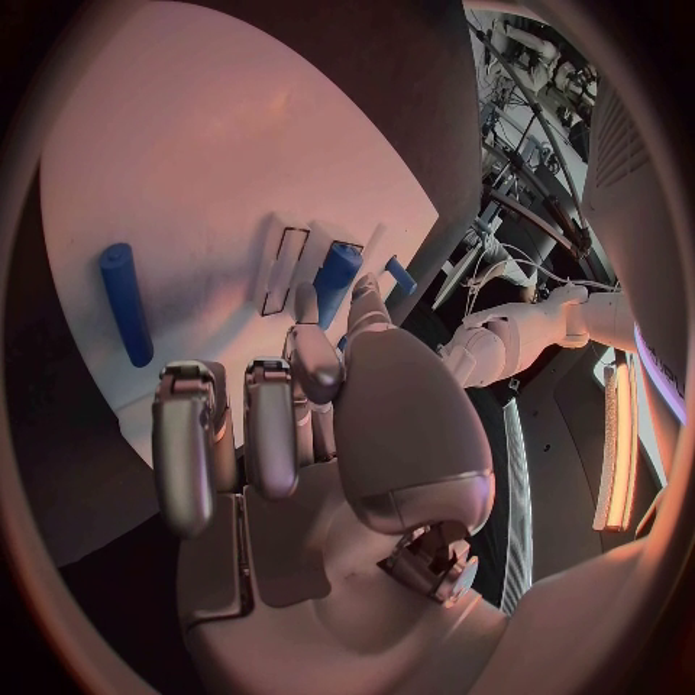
Going by depth from the camera, is the spot at [196, 255] the nearer one relative to the spot at [216, 307]?
yes
Distance of the spot at [238, 300] relative to the spot at [390, 236]? Round it.
0.17 m
please estimate depth for the spot at [390, 236]
Round it.
0.21 m
How far is the spot at [238, 300] from me, looking through this camera? Round it.
0.12 m
Which is at a greater distance from the camera, the spot at [249, 264] or the spot at [385, 278]?
the spot at [385, 278]
depth of the spot at [177, 312]
Round it.
0.09 m
